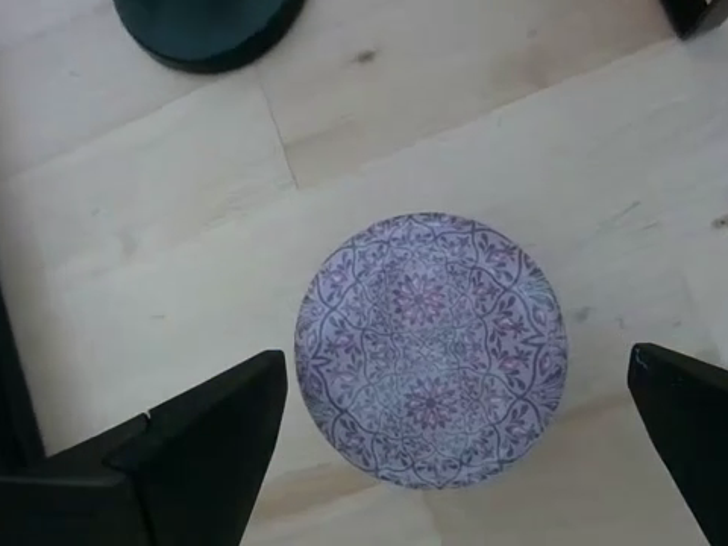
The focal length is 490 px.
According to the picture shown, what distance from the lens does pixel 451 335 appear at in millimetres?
107

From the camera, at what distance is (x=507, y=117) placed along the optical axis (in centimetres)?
14.6

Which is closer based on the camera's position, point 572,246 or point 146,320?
point 572,246

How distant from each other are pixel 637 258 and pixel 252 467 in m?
0.115

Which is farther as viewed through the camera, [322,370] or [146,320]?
[146,320]

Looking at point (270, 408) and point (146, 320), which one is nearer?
point (270, 408)

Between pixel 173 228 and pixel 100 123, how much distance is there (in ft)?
0.159

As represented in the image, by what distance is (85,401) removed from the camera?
18.0 cm

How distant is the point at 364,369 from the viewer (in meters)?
0.111

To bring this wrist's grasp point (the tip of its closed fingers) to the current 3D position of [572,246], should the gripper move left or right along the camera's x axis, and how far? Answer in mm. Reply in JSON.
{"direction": "right", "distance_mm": 41}

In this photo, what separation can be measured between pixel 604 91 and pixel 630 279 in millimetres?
56

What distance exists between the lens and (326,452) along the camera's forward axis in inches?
6.14

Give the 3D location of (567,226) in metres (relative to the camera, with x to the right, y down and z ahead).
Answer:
(0.060, -0.014, 0.140)

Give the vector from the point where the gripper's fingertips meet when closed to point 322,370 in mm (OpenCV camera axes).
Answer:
(-30, 2, 6)

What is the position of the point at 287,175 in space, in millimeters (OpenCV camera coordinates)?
(-25, -32, 164)

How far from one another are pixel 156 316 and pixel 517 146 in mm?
131

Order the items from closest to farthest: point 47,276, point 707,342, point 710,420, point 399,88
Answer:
point 710,420 < point 707,342 < point 399,88 < point 47,276

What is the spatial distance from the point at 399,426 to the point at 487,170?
81 millimetres

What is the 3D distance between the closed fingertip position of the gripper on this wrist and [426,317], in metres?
0.012

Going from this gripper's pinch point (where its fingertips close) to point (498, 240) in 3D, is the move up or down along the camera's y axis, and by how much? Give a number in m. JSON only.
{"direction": "up", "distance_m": 0.027}

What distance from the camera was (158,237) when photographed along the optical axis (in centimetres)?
17.5

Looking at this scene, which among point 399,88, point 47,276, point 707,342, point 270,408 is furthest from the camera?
point 47,276

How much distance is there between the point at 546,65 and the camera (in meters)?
0.143

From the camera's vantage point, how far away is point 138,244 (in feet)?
0.581

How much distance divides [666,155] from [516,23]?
2.36 inches

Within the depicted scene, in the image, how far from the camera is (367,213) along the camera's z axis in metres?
0.156

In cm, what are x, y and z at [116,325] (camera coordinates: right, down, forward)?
(-8.6, 1.8, 17.8)
